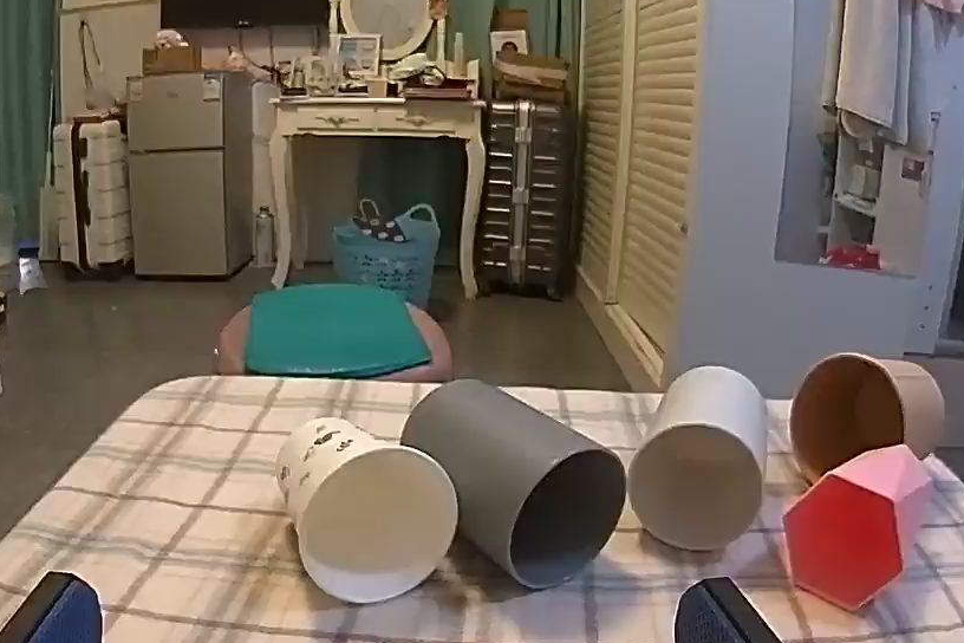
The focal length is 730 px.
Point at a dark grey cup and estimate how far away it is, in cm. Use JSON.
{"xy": [520, 480], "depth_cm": 29.6}
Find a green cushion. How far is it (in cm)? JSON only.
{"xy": [339, 332], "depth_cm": 77.5}
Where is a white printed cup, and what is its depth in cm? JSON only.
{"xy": [372, 510], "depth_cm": 29.8}
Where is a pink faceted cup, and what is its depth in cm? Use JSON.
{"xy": [857, 527], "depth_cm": 27.7}
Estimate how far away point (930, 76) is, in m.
1.109
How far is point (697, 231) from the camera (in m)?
1.350
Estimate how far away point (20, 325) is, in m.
2.271
